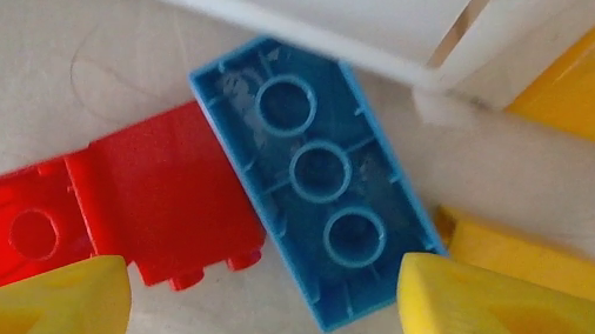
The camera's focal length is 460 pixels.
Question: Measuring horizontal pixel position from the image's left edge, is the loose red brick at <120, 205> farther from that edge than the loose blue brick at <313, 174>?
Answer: No

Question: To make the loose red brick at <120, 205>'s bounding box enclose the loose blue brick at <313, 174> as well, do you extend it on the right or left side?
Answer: Right

